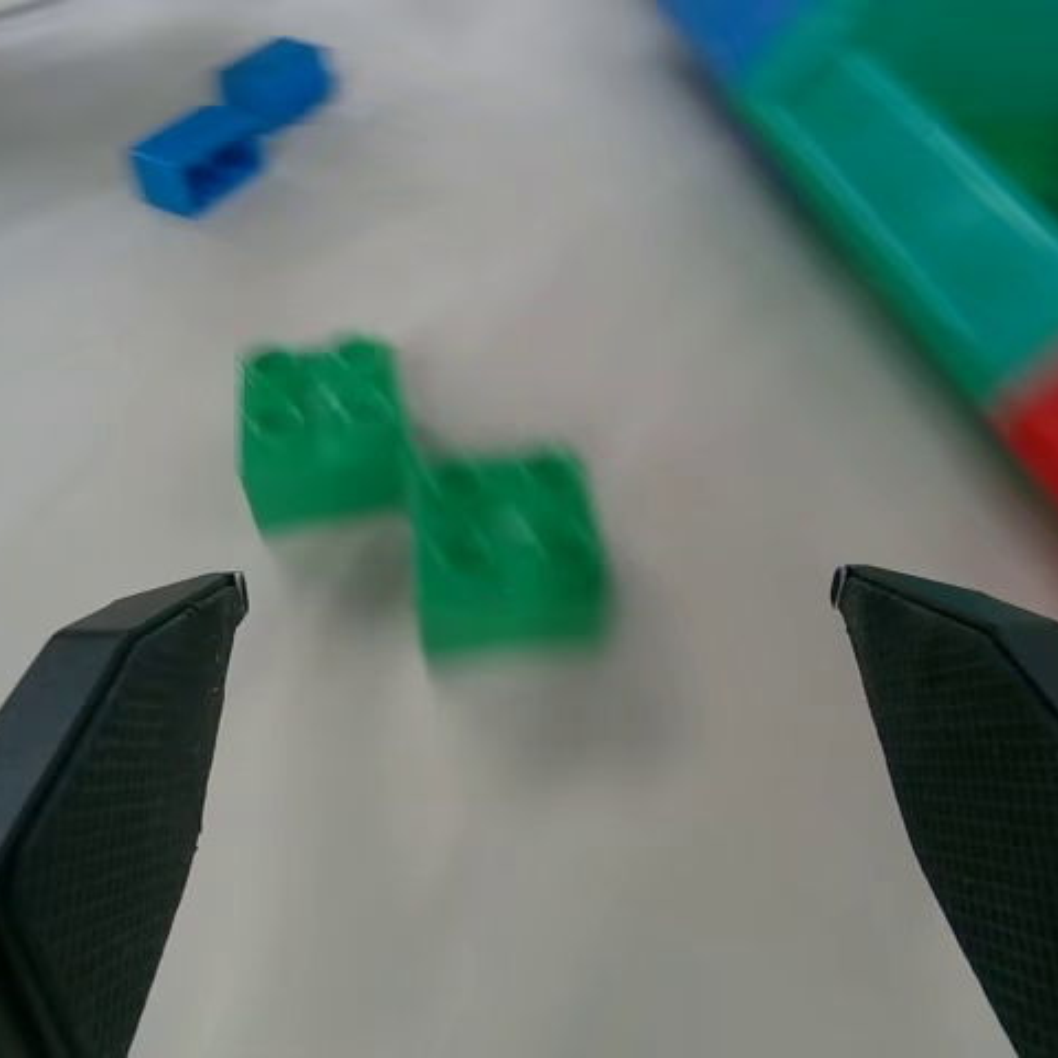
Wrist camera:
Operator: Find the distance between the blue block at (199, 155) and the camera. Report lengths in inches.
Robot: 9.1 inches
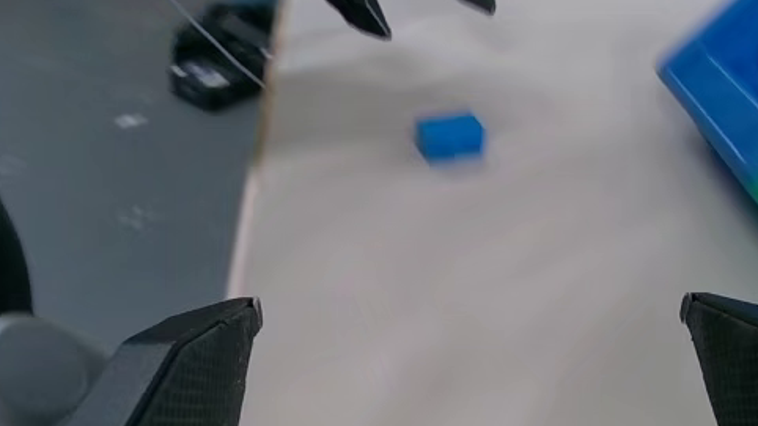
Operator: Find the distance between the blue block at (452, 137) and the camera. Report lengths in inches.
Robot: 12.2 inches
